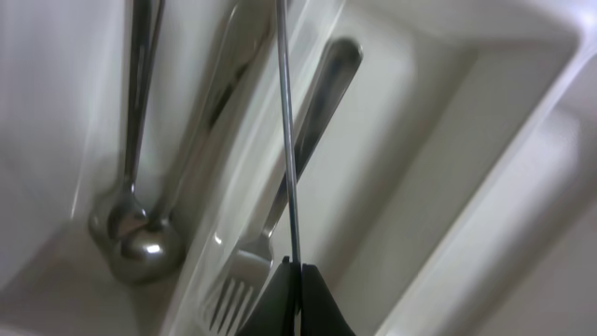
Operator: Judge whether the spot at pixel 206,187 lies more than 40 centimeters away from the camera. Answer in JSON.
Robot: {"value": false}
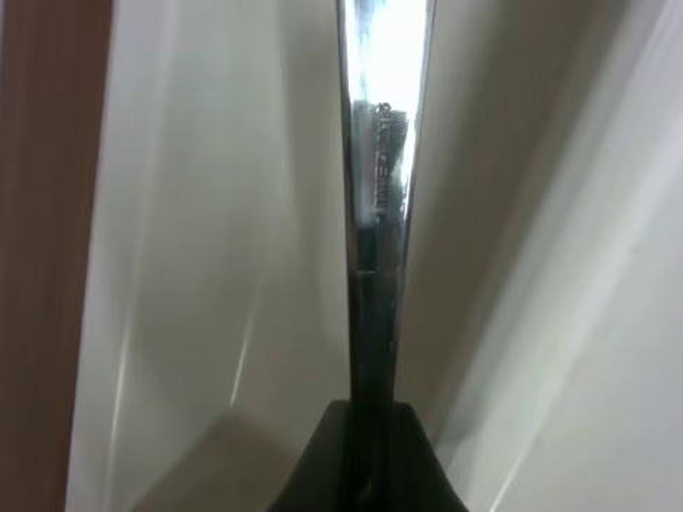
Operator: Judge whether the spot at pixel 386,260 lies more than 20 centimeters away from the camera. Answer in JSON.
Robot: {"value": false}
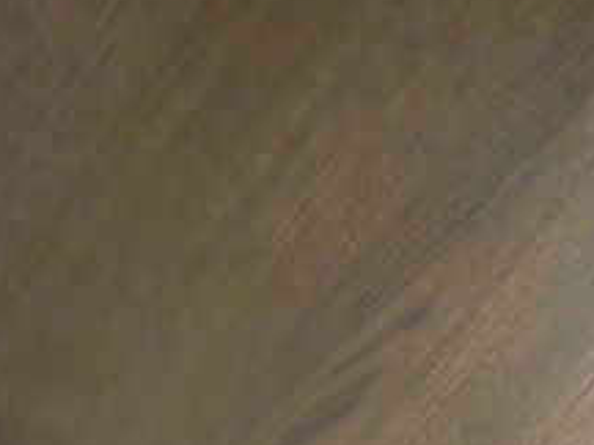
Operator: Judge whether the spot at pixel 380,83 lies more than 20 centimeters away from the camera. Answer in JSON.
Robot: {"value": true}
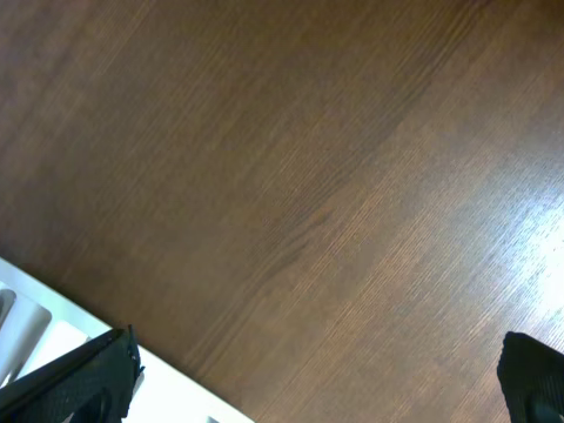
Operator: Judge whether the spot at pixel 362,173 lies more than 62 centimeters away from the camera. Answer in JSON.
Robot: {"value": false}
